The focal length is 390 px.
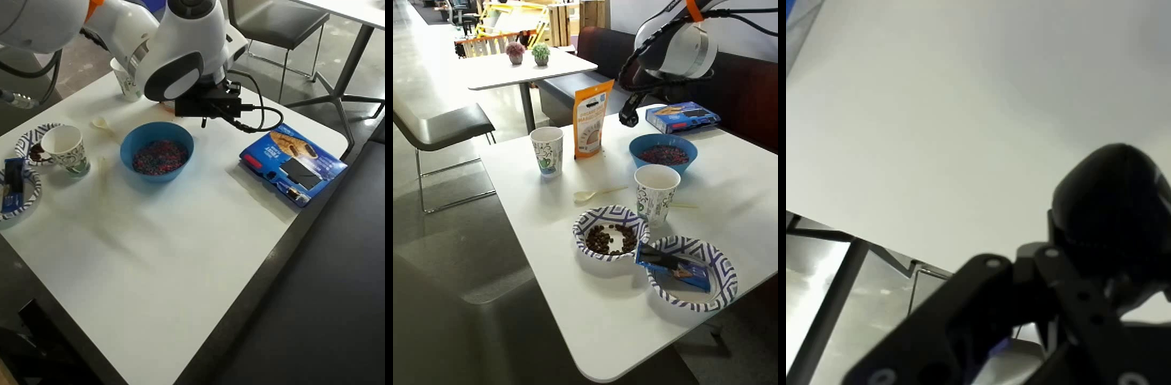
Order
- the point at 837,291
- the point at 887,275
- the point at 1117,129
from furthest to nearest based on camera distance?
1. the point at 887,275
2. the point at 837,291
3. the point at 1117,129

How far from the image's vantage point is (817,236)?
1.729 m

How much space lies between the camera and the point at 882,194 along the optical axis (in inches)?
11.46

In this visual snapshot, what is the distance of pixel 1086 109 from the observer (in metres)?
0.207

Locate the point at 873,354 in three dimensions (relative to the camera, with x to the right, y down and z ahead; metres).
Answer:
(-0.022, 0.035, 0.087)

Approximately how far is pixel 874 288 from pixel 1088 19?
2.051 meters

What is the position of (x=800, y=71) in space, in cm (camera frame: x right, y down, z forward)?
(-9.4, -6.5, 22.6)

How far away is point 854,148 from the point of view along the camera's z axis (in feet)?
0.860

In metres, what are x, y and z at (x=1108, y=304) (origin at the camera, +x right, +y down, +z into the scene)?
(0.031, 0.027, 0.091)

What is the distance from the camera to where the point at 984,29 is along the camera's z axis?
0.187m

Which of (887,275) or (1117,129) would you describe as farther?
(887,275)

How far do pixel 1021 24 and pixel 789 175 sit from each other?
0.650ft

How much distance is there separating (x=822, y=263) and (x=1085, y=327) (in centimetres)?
201.3

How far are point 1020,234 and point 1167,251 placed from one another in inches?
6.76

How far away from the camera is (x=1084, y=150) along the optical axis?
0.747ft

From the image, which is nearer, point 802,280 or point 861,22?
point 861,22

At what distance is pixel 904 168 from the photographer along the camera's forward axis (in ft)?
0.877

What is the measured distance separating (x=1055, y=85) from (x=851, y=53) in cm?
10.5

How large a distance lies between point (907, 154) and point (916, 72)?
6.1 centimetres

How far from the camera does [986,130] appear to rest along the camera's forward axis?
0.230m

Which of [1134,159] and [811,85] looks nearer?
[1134,159]

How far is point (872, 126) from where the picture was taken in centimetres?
24.6

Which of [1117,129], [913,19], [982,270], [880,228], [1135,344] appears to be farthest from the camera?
[880,228]
